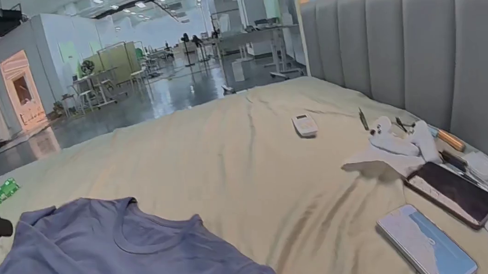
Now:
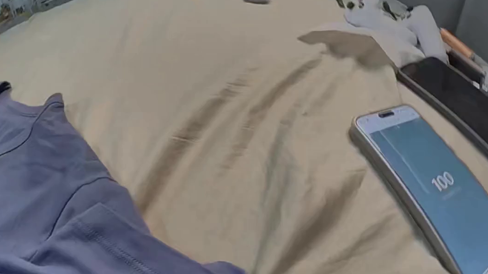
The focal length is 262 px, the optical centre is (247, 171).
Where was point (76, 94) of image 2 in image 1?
[208, 214]
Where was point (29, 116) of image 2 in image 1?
[173, 227]
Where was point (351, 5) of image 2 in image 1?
[373, 132]
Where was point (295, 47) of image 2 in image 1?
[340, 175]
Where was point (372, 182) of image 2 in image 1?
[388, 251]
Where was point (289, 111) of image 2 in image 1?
[343, 220]
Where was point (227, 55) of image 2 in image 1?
[300, 187]
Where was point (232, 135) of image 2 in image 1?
[315, 237]
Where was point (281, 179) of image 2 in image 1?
[343, 256]
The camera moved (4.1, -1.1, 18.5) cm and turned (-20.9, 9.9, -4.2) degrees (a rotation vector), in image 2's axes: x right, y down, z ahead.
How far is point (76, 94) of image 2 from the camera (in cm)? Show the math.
In image 1: (208, 214)
Lens distortion: too large to triangulate
Depth by eye ≈ 24.2 cm
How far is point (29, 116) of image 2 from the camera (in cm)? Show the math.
In image 1: (173, 227)
Lens distortion: too large to triangulate
Depth by eye ≈ 21.5 cm
